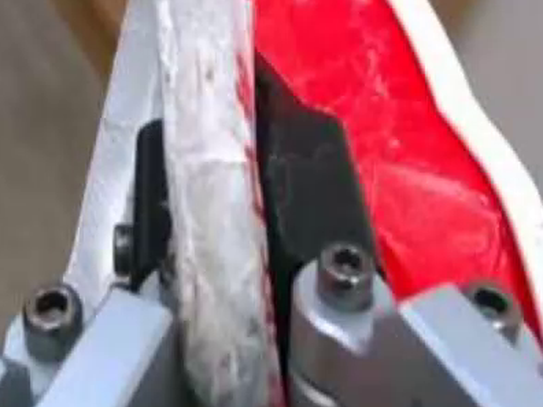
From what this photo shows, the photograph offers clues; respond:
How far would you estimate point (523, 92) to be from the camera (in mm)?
744

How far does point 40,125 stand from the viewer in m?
0.64

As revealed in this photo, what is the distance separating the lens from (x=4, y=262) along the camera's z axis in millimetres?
528

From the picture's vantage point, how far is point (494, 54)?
2.486 ft

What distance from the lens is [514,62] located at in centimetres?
74.4

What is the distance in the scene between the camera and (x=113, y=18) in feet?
2.24
